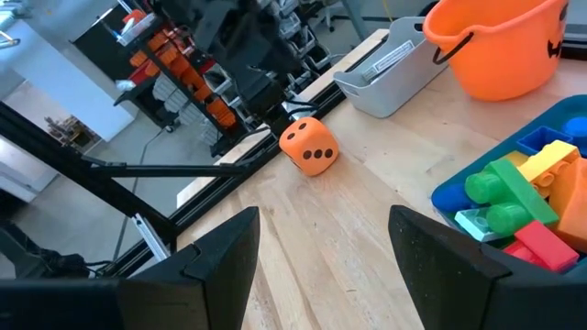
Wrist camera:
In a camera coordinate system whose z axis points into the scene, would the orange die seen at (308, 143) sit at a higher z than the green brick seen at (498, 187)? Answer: yes
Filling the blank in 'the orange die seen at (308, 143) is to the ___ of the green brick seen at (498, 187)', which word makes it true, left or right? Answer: left
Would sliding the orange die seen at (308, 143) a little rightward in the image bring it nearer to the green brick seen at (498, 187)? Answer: yes
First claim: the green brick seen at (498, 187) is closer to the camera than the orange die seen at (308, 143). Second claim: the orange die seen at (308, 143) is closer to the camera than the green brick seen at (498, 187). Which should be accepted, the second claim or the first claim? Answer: the first claim
